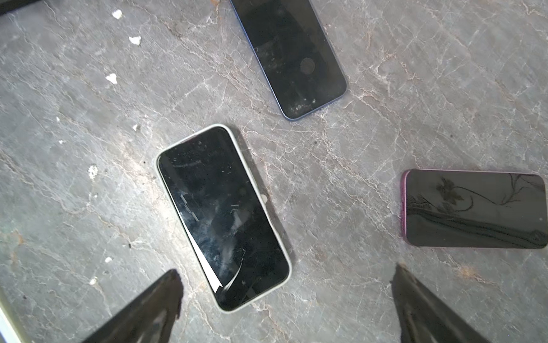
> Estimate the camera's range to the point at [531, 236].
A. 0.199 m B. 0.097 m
A.
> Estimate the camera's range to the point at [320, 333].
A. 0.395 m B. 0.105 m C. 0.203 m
C.
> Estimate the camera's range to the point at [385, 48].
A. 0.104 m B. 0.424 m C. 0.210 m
C.
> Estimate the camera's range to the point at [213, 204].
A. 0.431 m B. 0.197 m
B.
